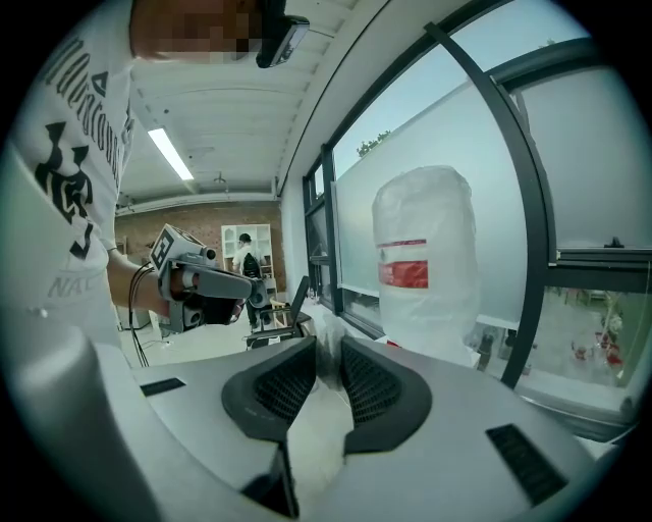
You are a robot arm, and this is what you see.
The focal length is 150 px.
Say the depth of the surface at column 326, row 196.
1.80 meters.
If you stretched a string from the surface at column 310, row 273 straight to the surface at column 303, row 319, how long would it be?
1.05 meters.
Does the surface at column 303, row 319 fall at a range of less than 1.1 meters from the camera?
No.
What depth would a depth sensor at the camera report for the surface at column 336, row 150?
1.69 meters.
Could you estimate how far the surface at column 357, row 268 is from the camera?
1.55 meters.
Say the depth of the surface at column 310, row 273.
2.72 meters.
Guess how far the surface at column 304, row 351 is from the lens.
0.09 meters.
